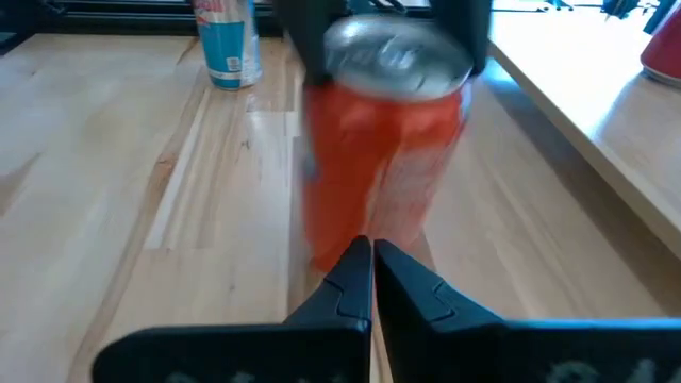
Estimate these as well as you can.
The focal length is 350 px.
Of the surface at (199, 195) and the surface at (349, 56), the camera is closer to the surface at (349, 56).
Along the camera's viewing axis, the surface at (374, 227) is 0.142 m out.
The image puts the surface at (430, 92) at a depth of 0.109 m.
